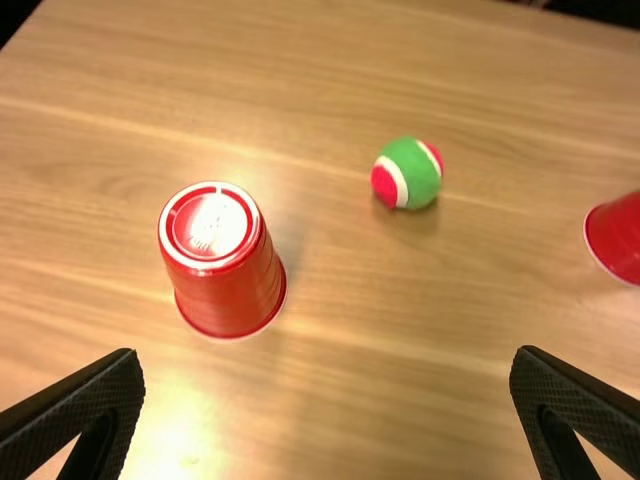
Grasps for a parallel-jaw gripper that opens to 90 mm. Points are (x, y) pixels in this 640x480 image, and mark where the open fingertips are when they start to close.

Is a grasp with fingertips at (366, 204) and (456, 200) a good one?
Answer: No

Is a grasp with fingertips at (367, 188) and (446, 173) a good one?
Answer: Yes

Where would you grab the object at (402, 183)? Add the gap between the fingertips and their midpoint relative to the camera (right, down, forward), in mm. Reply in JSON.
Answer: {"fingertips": [[365, 158], [447, 198]], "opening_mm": 84, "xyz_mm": [76, -55, 362]}

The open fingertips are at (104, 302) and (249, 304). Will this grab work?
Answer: No

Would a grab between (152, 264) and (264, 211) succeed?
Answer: Yes

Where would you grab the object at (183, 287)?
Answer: [[153, 279], [283, 240]]

